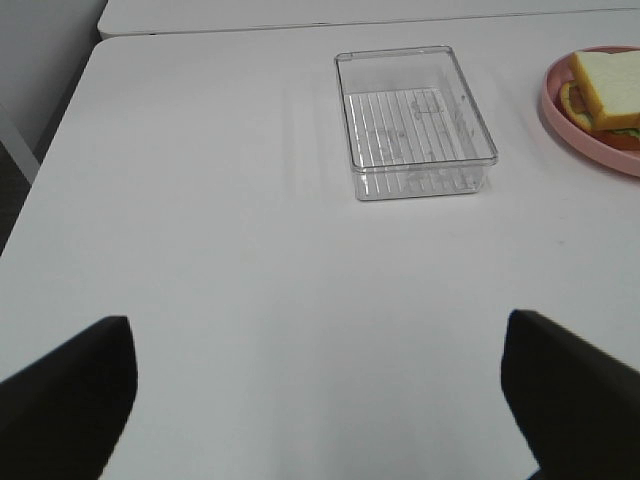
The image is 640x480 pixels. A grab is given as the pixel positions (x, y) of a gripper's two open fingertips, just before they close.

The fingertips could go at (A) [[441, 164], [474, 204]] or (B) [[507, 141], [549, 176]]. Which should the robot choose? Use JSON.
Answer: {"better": "A", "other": "misses"}

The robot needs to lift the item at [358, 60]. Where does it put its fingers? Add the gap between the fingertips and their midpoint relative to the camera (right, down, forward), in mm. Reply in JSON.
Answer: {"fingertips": [[438, 119], [481, 102]], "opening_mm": 57, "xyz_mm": [153, -115, 534]}

